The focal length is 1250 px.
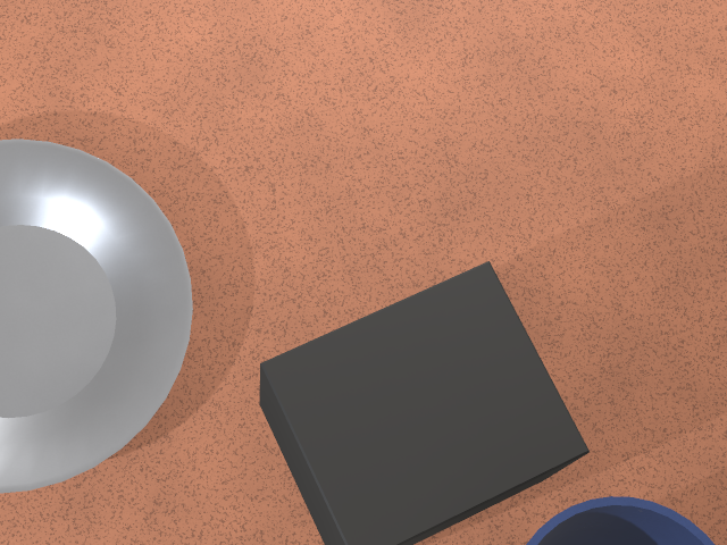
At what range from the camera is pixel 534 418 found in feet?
1.523

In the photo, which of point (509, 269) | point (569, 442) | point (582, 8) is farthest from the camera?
point (582, 8)

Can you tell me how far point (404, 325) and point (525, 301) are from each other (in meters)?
0.108

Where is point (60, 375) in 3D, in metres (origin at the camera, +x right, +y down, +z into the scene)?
(-0.128, 0.043, 0.531)

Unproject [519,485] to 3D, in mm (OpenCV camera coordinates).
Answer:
(57, 78, 457)

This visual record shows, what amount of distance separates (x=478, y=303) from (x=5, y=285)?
20.8 centimetres

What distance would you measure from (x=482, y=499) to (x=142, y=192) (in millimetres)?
200

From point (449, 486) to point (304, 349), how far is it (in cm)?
7.3

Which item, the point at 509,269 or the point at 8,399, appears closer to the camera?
the point at 8,399

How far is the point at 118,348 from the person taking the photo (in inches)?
21.04

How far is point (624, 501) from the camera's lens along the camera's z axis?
1.408 feet

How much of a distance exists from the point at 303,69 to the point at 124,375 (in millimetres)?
167

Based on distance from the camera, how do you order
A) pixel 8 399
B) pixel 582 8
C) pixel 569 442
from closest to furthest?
pixel 569 442 → pixel 8 399 → pixel 582 8

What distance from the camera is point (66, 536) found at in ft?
1.691

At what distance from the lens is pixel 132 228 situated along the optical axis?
0.541 meters

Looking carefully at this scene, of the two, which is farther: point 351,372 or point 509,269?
point 509,269

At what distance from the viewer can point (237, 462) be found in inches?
20.88

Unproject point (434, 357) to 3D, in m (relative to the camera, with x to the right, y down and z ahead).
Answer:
(0.026, 0.032, 0.468)

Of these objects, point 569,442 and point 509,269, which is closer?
point 569,442

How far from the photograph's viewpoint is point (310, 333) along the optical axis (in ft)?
1.803

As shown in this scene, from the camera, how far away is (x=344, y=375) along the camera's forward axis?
46.3 cm

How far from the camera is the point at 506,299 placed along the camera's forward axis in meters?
0.477

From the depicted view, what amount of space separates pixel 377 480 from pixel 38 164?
211 mm
